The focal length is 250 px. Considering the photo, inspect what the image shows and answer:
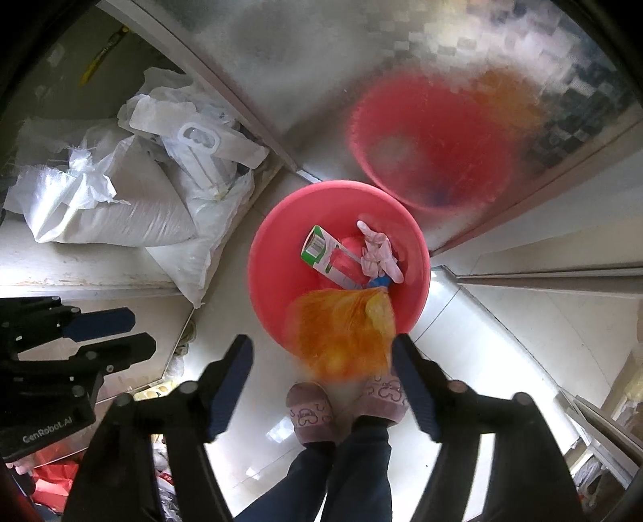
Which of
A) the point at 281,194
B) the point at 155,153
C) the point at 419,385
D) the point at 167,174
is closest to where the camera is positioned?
the point at 419,385

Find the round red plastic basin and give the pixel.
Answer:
(265, 257)

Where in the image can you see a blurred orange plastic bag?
(342,333)

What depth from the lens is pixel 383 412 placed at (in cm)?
43.0

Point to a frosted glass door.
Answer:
(322, 80)

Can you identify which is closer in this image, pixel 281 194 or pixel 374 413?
pixel 374 413

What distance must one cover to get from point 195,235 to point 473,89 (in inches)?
17.98

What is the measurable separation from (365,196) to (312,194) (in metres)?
0.060

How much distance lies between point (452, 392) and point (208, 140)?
405mm

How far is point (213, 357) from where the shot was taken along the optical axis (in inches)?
22.51

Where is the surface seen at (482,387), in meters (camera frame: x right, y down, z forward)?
(0.361, 0.257, 0.428)

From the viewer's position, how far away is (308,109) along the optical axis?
0.180 metres

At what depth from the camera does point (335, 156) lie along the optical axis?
26.1cm

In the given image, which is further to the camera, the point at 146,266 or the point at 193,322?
the point at 193,322

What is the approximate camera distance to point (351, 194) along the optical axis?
0.273m

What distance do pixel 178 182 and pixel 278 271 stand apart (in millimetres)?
273

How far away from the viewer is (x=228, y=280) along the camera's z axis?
55.5 cm

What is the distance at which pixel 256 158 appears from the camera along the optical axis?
365 mm

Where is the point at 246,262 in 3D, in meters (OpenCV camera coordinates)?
(-0.176, -0.029, 0.544)

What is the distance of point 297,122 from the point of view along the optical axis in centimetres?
22.1
